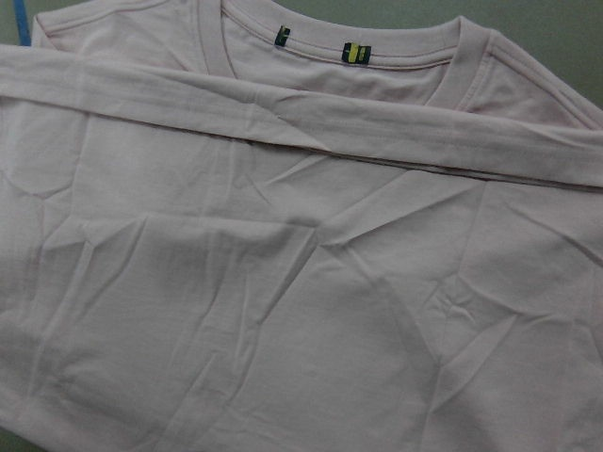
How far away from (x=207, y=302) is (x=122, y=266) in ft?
0.226

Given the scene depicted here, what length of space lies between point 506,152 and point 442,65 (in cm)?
6.5

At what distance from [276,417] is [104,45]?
286 millimetres

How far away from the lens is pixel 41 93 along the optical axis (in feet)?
1.065

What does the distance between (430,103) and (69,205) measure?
261 mm

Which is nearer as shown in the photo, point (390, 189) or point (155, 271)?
point (390, 189)

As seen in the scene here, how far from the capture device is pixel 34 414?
0.321 metres

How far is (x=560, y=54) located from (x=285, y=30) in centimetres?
16.6

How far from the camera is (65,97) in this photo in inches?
12.60

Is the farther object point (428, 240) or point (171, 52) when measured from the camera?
point (171, 52)

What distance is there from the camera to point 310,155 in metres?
0.282

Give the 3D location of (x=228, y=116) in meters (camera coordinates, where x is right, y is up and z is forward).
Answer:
(-0.050, 0.073, 0.292)

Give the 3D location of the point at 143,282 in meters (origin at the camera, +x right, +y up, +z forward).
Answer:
(-0.111, -0.041, 0.305)

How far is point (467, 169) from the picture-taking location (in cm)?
26.0

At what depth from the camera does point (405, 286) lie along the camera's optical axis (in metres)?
0.267

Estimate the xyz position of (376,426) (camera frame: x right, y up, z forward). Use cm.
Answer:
(4.5, -12.5, 26.9)

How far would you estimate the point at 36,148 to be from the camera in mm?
326

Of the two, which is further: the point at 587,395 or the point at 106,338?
the point at 106,338

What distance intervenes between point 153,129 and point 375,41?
0.161 meters

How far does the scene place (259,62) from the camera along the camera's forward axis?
290 mm

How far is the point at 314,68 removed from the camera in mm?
282
